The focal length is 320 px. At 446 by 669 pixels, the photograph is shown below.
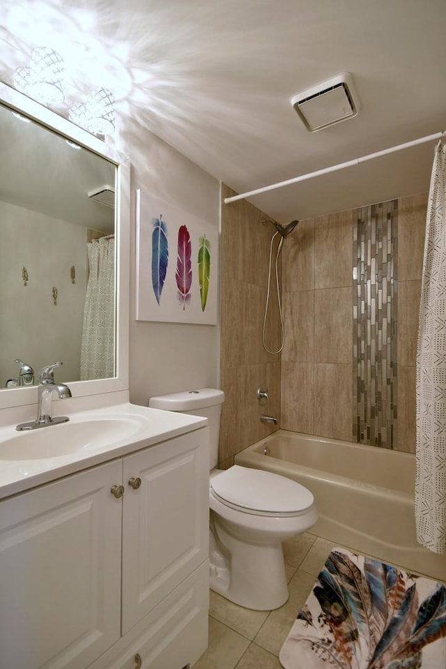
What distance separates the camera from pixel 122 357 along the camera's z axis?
4.68 ft

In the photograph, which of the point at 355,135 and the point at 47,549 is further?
the point at 355,135

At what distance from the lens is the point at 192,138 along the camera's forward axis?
5.39 ft

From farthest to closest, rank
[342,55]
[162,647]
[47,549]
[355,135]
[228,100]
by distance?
[355,135]
[228,100]
[342,55]
[162,647]
[47,549]

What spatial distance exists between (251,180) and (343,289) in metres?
1.12

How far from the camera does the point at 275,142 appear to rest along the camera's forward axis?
66.7 inches

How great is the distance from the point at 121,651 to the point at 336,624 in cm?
97

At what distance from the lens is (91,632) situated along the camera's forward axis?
771 mm

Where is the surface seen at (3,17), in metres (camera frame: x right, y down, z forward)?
(-0.71, -1.02, 1.02)

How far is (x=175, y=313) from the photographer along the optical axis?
66.9 inches

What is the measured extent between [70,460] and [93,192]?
112cm

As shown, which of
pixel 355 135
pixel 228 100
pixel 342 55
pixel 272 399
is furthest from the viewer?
pixel 272 399

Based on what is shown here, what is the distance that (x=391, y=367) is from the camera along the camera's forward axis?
236cm

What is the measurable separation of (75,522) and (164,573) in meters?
0.41

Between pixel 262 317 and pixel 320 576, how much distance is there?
165cm

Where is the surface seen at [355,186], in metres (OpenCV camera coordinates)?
(0.90, -1.01, 2.16)

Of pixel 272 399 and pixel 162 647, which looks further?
pixel 272 399

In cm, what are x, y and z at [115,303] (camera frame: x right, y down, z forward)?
(-48, -14, 142)

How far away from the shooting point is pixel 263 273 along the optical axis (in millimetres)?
2553

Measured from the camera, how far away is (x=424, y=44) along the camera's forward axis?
44.5 inches

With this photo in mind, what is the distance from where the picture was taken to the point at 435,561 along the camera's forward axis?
1571 mm

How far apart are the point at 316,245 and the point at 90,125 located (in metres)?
1.93
